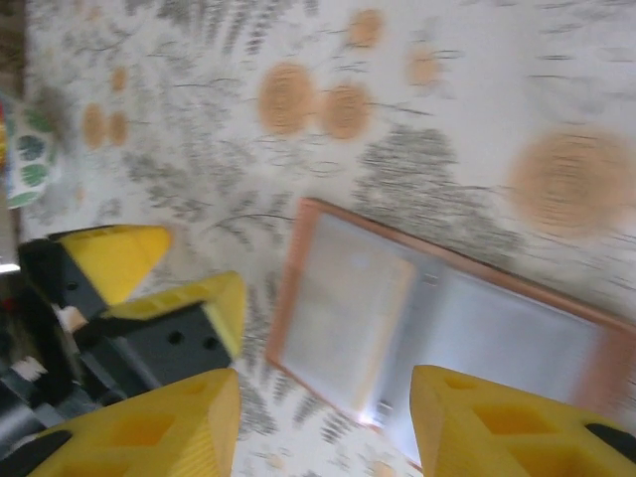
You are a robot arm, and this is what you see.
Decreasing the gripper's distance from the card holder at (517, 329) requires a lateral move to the right.
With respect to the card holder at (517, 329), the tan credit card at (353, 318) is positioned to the left in the frame.
